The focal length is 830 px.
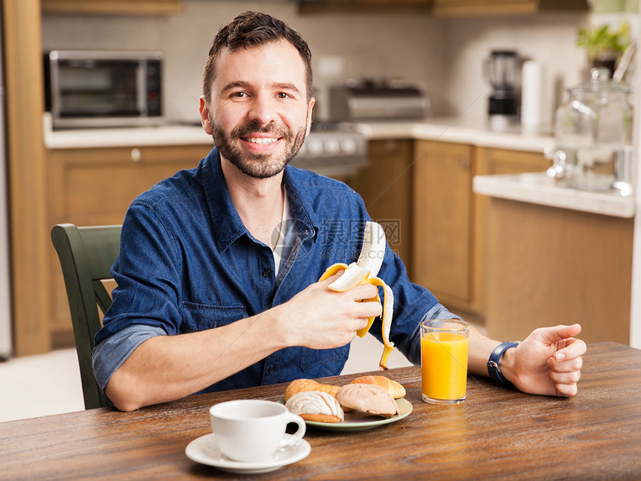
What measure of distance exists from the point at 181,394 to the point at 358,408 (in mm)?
243

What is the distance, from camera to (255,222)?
1302 millimetres

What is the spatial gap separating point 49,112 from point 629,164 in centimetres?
250

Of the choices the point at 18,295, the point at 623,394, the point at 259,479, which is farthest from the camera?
the point at 18,295

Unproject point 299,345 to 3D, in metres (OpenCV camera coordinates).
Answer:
(-0.03, 0.13, 1.03)

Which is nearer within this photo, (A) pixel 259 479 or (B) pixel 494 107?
(A) pixel 259 479

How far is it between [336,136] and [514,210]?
4.31ft

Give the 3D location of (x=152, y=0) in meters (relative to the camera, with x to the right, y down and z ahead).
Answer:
(-0.74, -1.05, 3.64)

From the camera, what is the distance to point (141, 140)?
10.9 ft

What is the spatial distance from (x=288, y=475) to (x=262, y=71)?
23.6 inches

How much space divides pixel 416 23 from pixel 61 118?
213cm

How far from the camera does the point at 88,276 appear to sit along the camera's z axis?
1.31m

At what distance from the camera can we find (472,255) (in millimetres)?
3572

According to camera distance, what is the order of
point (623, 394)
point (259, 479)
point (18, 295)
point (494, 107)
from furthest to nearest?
point (494, 107) → point (18, 295) → point (623, 394) → point (259, 479)

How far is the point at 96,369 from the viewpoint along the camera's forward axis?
3.52 ft

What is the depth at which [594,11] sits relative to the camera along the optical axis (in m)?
3.46

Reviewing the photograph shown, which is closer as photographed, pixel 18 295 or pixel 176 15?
pixel 18 295

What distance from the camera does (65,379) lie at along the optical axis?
303 centimetres

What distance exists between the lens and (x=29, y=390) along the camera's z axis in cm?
290

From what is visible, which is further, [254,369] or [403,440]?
[254,369]

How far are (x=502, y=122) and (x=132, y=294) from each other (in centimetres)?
300

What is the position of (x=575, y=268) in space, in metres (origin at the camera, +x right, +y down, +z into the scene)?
(0.69, 0.07, 2.22)

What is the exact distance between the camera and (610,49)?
3.44 meters
